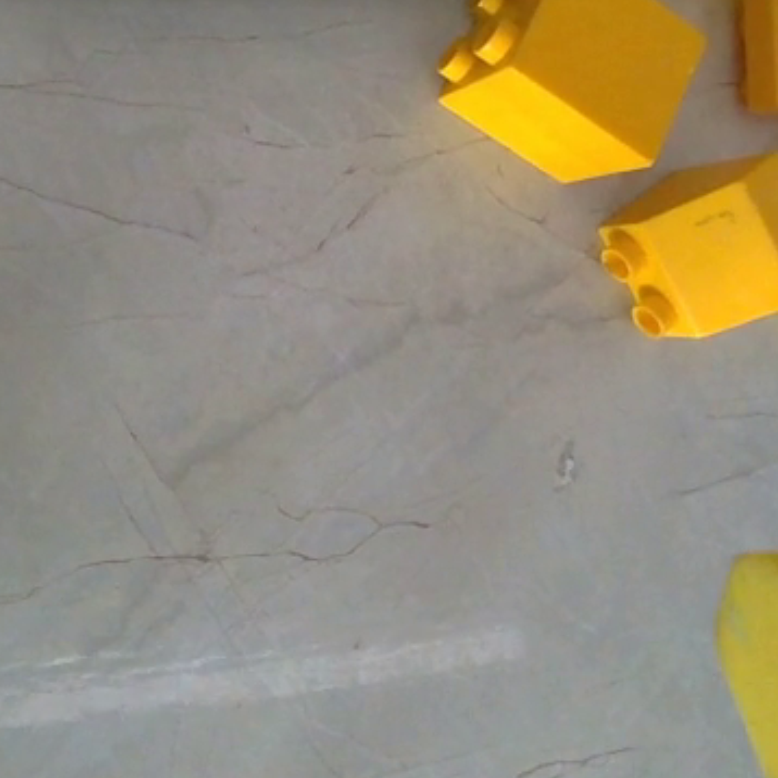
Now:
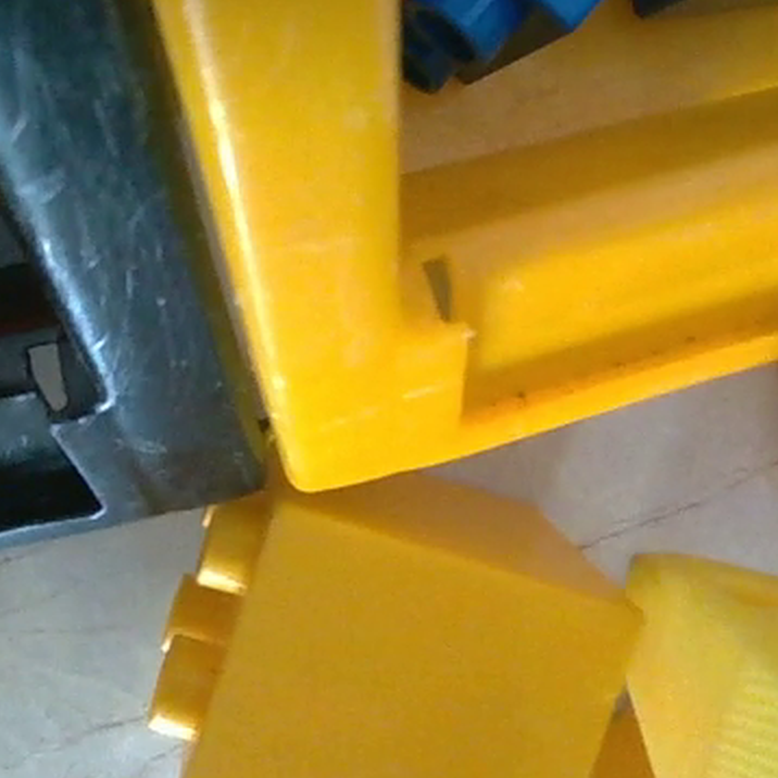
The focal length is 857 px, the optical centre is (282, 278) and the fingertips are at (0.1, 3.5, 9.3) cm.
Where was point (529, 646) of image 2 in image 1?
[660, 37]
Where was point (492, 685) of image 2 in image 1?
[643, 51]
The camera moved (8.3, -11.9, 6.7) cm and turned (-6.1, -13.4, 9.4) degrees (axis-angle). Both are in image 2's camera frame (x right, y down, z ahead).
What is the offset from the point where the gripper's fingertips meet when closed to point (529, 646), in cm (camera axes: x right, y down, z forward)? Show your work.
Same point in image 1: (660, 37)
Lens distortion: small
Without the rotation = (660, 37) rotated by (6.1, 13.4, -9.4) degrees = (892, -198)
Parallax in y = -198 − 646 = -844 px
Pixels from centre = -198 − 278 = -476 px
Depth = (focal length × move down − pixels from centre × move ahead) ÷ parallax = (857 × (-11.9) − (-476) × 6.7) ÷ (-844) = (-10198.3 − (-3189.2)) ÷ (-844) = -7009.1 ÷ (-844) = 8.3 cm
Right of the camera = (x − centre x) × depth ÷ focal length = (529 − 282) × 8.3 ÷ 857 = 2.4 cm
Down from the camera = (y − centre y) × depth ÷ focal length = (646 − 278) × 8.3 ÷ 857 = 3.6 cm
Offset = (right, down, depth) − fingertips = (2.4, 3.6, 8.3) − (0.1, 3.5, 9.3) = (2.3, 0.1, -1.0) cm
Would the fingertips close on that exact spot? maybe
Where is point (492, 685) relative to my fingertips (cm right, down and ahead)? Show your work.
Same point in image 1: (643, 51)
Lens distortion: small
Without the rotation = (643, 51) rotated by (6.1, 13.4, -9.4) degrees = (871, -175)
Parallax in y = -175 − 685 = -860 px
Pixels from centre = -175 − 278 = -453 px
Depth = (focal length × move down − pixels from centre × move ahead) ÷ parallax = (857 × (-11.9) − (-453) × 6.7) ÷ (-860) = (-10198.3 − (-3035.1)) ÷ (-860) = -7163.2 ÷ (-860) = 8.3 cm
Right of the camera = (x − centre x) × depth ÷ focal length = (492 − 282) × 8.3 ÷ 857 = 2.0 cm
Down from the camera = (y − centre y) × depth ÷ focal length = (685 − 278) × 8.3 ÷ 857 = 3.9 cm
Offset = (right, down, depth) − fingertips = (2.0, 3.9, 8.3) − (0.1, 3.5, 9.3) = (1.9, 0.4, -1.0) cm
Would the fingertips close on that exact spot? yes
